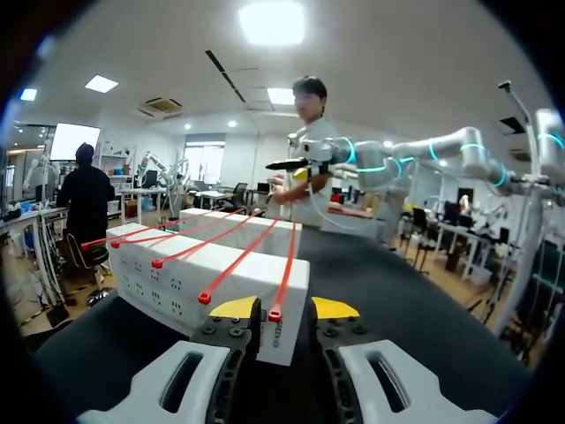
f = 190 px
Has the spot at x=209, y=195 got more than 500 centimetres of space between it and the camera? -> no
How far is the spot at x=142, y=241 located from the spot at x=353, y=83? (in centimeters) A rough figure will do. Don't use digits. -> three hundred five centimetres
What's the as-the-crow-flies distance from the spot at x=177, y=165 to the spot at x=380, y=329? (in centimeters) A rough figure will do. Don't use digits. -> three hundred thirty-three centimetres
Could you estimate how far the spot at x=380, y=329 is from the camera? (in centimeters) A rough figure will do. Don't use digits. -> twenty-three centimetres
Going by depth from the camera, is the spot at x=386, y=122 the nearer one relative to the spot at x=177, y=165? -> no
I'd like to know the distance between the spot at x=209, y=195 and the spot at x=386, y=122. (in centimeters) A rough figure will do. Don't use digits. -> three hundred seventy-two centimetres
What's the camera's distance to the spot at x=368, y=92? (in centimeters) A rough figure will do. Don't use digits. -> two hundred twenty-seven centimetres
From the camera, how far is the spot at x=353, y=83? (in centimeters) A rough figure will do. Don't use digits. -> two hundred twelve centimetres
